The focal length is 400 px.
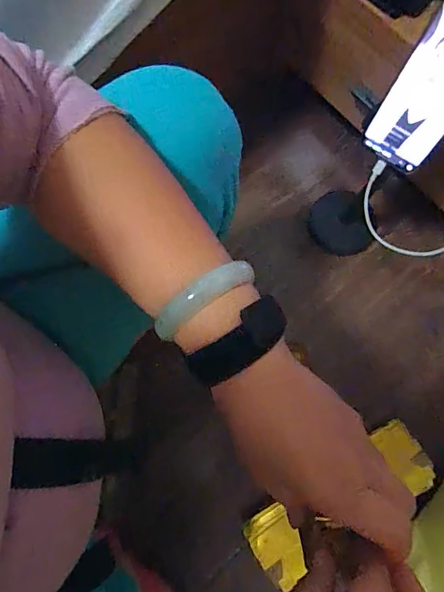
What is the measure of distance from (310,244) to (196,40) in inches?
14.30

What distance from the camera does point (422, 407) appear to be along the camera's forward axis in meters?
0.624

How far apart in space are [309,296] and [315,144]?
0.963 feet

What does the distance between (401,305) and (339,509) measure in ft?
1.696

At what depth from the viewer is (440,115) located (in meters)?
0.422

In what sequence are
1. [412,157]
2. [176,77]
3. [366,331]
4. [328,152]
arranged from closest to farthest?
[176,77] → [412,157] → [366,331] → [328,152]

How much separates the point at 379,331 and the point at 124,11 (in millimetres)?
561

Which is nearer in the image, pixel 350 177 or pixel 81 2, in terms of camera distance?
pixel 81 2

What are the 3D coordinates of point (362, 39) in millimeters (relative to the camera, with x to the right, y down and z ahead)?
(192, -351, 548)

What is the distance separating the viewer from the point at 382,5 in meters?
0.501

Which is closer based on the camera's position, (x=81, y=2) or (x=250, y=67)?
(x=81, y=2)

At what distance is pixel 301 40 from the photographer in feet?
1.844

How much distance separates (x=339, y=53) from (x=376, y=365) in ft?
1.551

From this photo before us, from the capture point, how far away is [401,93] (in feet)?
1.407

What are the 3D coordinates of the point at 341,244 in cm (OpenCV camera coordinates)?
(20.7, -8.9, 70.0)

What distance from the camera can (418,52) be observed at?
397mm

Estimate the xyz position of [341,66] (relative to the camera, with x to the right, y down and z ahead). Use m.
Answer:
(0.177, -0.341, 0.597)

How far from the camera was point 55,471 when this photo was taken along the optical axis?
0.295 m

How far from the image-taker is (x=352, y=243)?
69.5 centimetres

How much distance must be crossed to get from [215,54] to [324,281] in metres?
0.390

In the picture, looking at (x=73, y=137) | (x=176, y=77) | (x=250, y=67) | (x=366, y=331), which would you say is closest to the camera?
(x=73, y=137)

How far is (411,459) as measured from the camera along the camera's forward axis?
61.0cm
